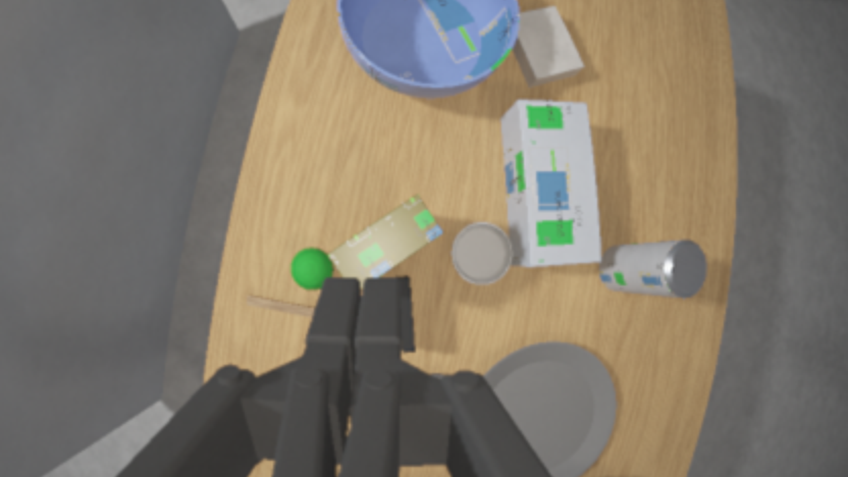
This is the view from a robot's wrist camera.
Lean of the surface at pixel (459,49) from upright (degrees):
90
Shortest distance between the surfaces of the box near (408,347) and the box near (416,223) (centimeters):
1.4
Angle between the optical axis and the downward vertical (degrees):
7
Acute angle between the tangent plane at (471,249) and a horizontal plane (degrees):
0
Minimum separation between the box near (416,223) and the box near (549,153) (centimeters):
9.1
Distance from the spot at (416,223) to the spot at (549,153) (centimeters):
16.5
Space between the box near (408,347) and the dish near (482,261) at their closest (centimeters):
4.8
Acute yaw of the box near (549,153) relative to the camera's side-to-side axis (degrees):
88
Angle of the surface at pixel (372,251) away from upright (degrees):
90
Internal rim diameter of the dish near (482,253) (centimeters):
6.0
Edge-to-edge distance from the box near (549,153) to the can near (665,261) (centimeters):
3.1
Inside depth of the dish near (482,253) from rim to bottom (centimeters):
0.9
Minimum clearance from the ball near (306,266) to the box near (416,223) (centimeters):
0.7
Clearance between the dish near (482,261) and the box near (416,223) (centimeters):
2.8
